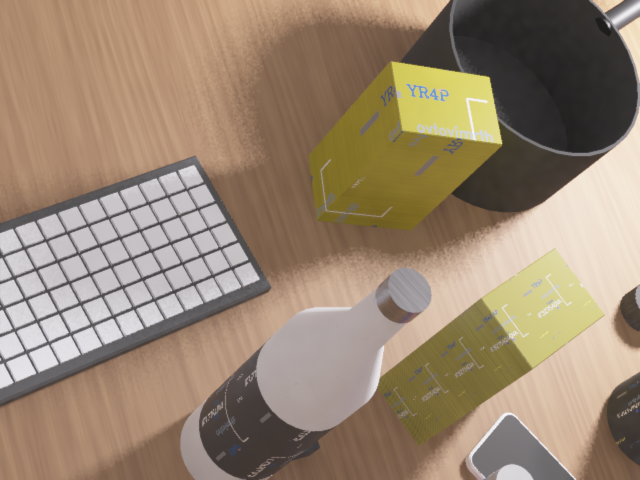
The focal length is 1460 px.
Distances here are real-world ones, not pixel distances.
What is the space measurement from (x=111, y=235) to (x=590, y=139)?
492mm

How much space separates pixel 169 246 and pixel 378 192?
7.26 inches

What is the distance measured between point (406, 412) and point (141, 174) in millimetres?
291

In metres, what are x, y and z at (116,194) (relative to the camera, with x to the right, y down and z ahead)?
(-0.162, -0.036, 1.167)

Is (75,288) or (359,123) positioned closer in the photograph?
(75,288)

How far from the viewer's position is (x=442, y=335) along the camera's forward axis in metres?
1.123

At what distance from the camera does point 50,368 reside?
108.0 centimetres

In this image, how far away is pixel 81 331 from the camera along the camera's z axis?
3.623 feet

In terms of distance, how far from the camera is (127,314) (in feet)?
3.688

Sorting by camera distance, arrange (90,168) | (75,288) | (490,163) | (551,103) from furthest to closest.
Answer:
(551,103) > (490,163) > (90,168) > (75,288)

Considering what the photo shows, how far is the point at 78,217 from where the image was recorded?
45.00 inches

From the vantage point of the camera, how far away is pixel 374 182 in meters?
1.208

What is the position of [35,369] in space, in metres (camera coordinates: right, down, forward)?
(-0.209, 0.095, 1.075)

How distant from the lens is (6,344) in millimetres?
1071

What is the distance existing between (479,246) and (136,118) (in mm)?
333

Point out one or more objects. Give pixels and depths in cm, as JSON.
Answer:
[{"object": "box", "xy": [489, 346], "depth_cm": 108.9}]

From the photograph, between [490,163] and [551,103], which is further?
[551,103]

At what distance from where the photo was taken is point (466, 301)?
129.3 centimetres
